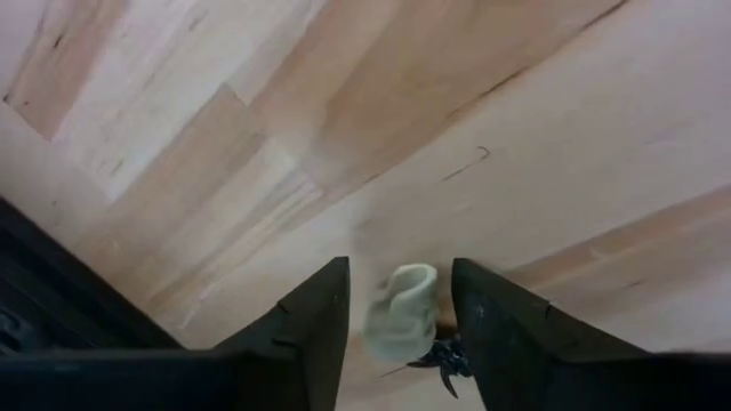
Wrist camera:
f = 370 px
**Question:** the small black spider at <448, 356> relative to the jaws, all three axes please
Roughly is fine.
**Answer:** 2 centimetres to the right; 3 centimetres down; 0 centimetres forward

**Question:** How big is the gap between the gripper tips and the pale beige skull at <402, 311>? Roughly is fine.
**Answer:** 1 centimetre

